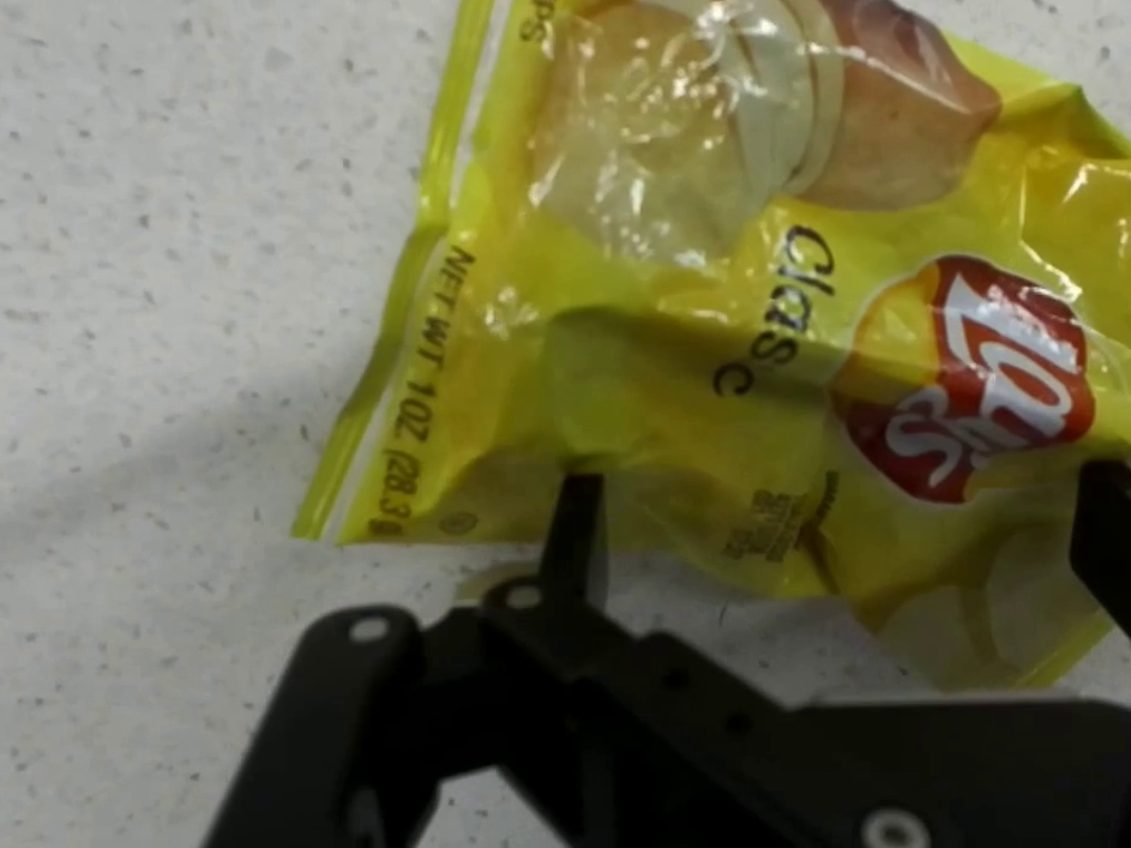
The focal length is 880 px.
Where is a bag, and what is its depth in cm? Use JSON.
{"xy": [645, 380], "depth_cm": 13.8}
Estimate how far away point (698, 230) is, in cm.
13.1
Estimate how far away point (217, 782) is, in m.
0.196
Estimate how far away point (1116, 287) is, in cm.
15.1
